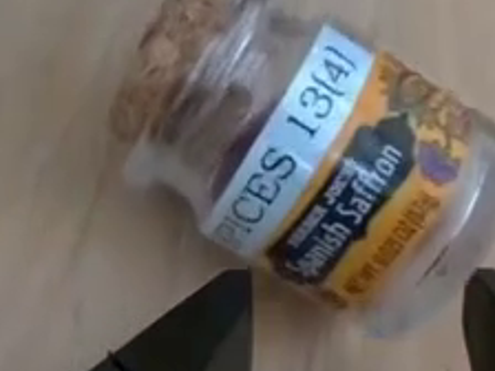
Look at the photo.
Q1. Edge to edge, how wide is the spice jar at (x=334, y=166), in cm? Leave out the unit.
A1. 3.6

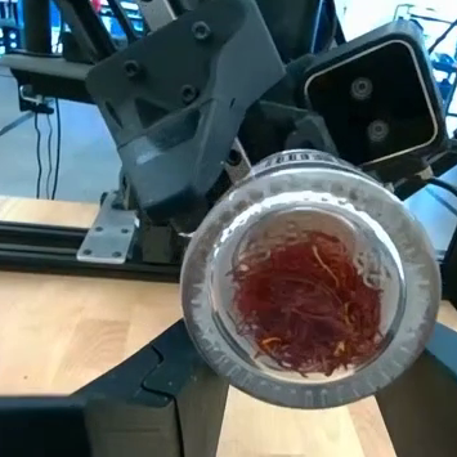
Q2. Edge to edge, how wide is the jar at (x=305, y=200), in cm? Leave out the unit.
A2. 4.3

